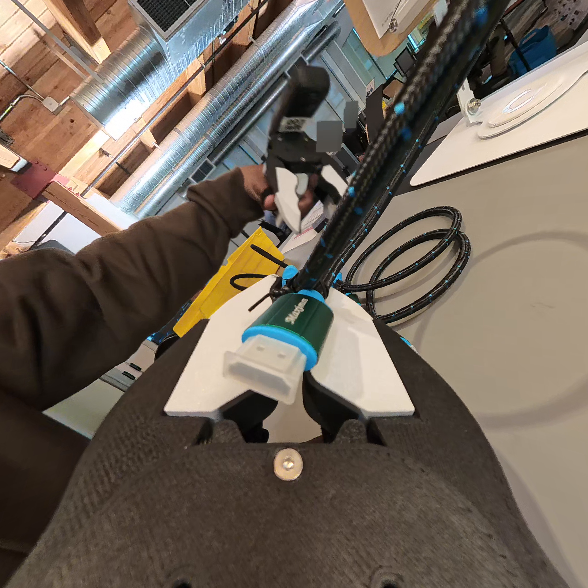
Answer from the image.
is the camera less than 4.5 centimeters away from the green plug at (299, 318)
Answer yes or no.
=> no
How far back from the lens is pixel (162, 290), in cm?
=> 36.3 centimeters
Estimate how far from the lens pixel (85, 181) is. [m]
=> 3.806 meters
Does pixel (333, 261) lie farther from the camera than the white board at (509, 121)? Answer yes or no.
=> no
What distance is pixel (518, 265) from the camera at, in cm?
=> 15.7 centimeters
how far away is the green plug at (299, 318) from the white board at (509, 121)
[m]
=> 0.346 meters
